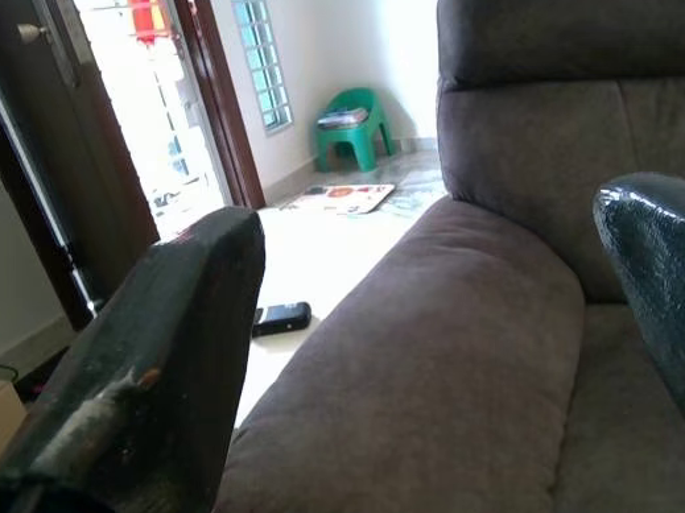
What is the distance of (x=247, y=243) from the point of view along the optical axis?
0.086 meters

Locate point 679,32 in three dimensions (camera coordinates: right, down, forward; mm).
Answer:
(428, -285, 634)

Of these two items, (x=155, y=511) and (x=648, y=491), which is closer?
(x=155, y=511)

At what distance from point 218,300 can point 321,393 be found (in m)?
0.410

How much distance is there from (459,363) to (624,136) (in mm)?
418

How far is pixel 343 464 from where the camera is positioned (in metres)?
0.407

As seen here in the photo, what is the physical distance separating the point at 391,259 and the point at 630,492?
1.226ft

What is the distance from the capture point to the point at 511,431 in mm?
455

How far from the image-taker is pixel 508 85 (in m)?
0.762

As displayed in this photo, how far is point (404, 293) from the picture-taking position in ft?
1.958

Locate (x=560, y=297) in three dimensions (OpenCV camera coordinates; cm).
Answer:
(28.1, 5.2, 67.1)

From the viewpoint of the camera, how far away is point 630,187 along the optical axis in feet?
0.288

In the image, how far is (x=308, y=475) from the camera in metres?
0.408

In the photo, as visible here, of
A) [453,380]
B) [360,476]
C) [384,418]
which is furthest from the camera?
[453,380]

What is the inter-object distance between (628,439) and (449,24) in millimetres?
615

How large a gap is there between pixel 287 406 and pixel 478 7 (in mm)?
615

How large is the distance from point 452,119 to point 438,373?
0.472 m

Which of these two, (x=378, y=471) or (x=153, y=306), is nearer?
(x=153, y=306)

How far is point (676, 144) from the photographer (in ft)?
2.155

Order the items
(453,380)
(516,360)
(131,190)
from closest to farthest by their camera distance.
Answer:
(453,380) < (516,360) < (131,190)

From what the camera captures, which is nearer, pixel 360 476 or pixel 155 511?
pixel 155 511

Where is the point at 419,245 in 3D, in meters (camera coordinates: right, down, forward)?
(0.104, -0.015, 0.715)

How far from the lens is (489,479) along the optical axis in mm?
413
